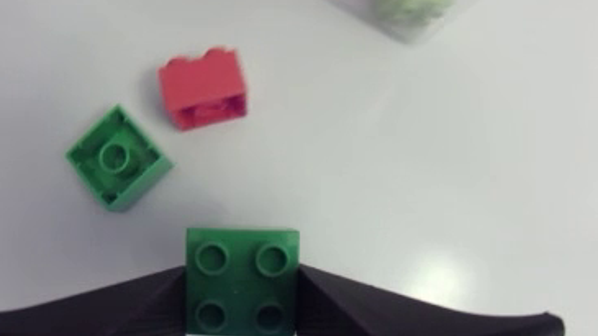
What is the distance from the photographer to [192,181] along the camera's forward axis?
0.158 meters

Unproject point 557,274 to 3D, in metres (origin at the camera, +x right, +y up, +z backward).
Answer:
(0.157, -0.060, -0.176)

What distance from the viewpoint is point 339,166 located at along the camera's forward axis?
0.168 m

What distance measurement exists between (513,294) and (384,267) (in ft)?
0.270

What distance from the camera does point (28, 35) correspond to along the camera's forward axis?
159mm

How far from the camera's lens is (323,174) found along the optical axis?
0.166m

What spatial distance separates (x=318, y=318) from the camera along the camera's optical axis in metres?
0.076

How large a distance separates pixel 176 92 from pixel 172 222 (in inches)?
2.24

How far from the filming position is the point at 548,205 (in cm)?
18.2

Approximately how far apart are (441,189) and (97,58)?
182 millimetres

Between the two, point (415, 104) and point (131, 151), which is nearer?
point (131, 151)

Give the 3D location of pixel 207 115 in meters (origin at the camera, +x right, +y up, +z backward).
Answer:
(-0.039, 0.023, -0.155)

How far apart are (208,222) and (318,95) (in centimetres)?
7.6

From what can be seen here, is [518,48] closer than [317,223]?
No

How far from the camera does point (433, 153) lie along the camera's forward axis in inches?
6.92

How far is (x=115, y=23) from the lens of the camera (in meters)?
0.166

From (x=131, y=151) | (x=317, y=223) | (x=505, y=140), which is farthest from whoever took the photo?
(x=505, y=140)

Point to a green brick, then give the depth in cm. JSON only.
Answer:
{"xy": [241, 281], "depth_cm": 9.6}
